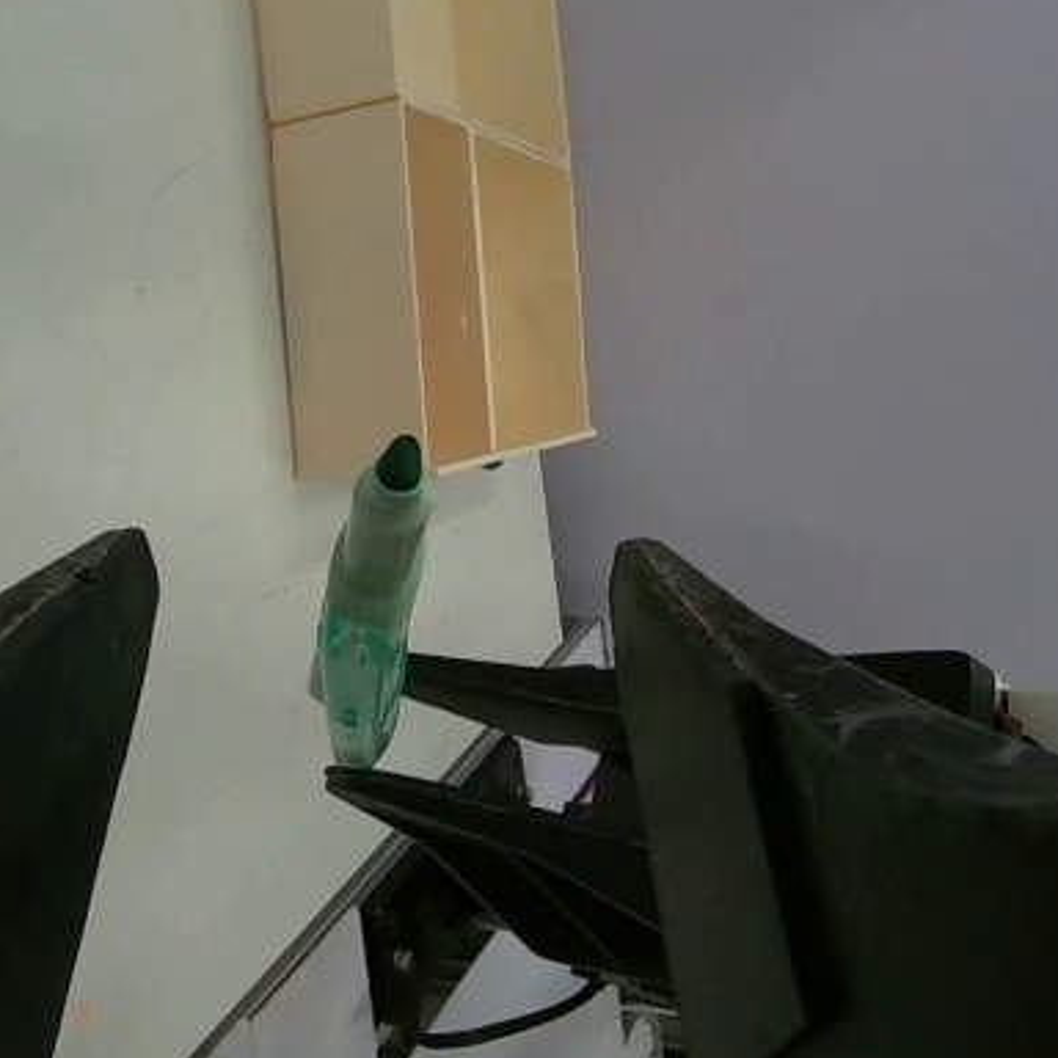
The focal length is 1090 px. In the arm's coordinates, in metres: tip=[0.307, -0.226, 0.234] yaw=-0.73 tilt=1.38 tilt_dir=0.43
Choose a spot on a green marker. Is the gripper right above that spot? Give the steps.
Green marker: pixel (373, 571)
Where the gripper would land: (378, 558)
Offset right in the image ≈ 0.010 m
Offset up in the image ≈ -0.001 m
Image right, in the arm's axes = (cos(yaw), sin(yaw)) = (cos(-0.73), sin(-0.73)) = (0.745, -0.667)
Image up, in the arm's axes = (-sin(yaw), cos(yaw)) = (0.667, 0.745)
Move = offset right * image right + offset up * image up = 0.010 * (0.745, -0.667) + (-0.001) * (0.667, 0.745) = (0.007, -0.007) m
New position = tip + move = (0.307, -0.226) + (0.007, -0.007) = (0.314, -0.233) m
Length of the move = sqrt(0.007^2 + (-0.007)^2) = 0.010 m
Lined up (within 0.02 m)? 0.010 < 0.02, so yes
